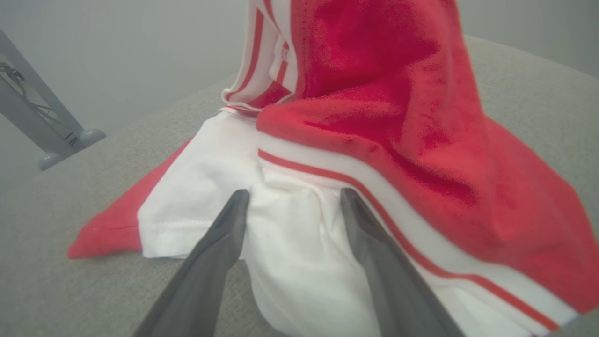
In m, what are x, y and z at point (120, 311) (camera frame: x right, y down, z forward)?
(-0.081, 0.060, 0.099)

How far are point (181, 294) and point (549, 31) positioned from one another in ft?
3.229

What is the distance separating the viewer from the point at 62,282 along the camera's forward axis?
106 mm

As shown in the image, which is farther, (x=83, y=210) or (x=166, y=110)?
(x=166, y=110)

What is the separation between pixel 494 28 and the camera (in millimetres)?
659

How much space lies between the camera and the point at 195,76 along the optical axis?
0.517 meters

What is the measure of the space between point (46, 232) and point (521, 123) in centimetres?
37.6

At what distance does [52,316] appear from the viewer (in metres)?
0.096

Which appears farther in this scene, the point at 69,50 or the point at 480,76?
the point at 69,50

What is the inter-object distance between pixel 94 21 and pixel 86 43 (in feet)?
0.124

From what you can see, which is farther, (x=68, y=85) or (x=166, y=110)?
(x=68, y=85)

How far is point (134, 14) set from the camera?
14.74 inches

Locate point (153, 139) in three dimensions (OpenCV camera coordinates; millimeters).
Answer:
(-115, -31, 177)

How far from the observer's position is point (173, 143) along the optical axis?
173mm

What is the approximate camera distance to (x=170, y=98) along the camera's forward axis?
19.76 inches

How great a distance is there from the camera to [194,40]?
0.472 metres

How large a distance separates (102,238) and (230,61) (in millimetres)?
555

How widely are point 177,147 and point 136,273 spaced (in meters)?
0.092

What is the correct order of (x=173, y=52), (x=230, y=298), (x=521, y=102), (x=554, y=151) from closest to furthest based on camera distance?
(x=230, y=298)
(x=554, y=151)
(x=521, y=102)
(x=173, y=52)

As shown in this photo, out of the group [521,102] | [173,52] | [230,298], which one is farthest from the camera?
[173,52]

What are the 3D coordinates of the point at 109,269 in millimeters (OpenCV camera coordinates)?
(-96, 45, 111)

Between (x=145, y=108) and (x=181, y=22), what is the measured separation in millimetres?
189

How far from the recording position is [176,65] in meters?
0.473
